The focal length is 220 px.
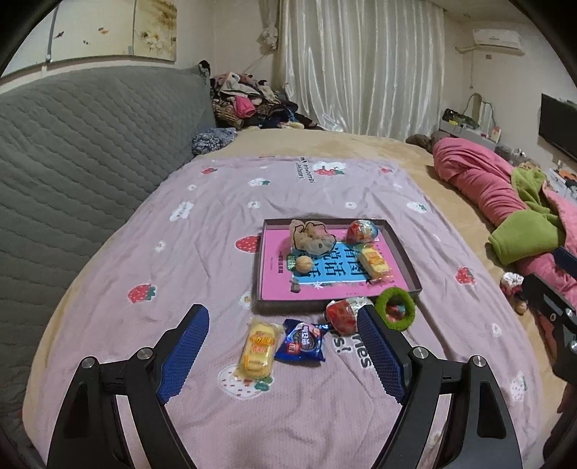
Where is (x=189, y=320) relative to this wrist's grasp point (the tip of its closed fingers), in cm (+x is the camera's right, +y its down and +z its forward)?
(-4.6, 0.0, -3.4)

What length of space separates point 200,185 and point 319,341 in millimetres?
633

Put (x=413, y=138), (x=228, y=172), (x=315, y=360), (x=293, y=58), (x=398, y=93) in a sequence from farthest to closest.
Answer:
(x=398, y=93)
(x=293, y=58)
(x=413, y=138)
(x=228, y=172)
(x=315, y=360)

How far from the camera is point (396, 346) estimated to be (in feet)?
0.253

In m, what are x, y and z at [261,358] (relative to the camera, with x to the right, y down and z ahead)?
(-0.031, 0.152, 0.277)

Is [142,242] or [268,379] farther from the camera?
[142,242]

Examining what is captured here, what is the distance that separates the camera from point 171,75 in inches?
34.64

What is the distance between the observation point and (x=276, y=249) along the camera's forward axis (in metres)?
0.490

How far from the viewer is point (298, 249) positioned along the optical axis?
1.587 ft

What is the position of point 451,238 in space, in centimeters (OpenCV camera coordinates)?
(48.2, -2.5, 51.3)

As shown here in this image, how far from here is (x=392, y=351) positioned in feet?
0.245

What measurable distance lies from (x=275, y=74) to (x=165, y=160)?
2.030 metres

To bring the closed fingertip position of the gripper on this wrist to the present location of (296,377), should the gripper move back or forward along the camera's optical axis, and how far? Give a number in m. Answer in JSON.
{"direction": "forward", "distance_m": 0.147}

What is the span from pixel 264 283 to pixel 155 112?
95.3 centimetres

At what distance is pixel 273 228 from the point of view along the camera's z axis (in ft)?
1.764

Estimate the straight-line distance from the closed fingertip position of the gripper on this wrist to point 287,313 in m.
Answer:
0.255

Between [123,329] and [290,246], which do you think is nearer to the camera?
[123,329]

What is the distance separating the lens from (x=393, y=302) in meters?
0.372

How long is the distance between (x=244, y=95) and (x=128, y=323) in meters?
1.877

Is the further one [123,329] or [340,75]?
[340,75]

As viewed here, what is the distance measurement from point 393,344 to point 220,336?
0.998 feet

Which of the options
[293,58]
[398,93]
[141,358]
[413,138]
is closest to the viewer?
[141,358]

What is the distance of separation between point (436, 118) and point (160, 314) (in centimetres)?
357.3

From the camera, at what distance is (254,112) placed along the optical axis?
1599mm

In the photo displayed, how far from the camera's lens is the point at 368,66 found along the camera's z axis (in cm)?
184.3

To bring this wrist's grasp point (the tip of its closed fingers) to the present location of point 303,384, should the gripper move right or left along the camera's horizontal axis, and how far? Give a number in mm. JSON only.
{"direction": "right", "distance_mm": 26}

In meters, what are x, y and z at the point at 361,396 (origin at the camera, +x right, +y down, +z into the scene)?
(0.106, 0.205, 0.244)
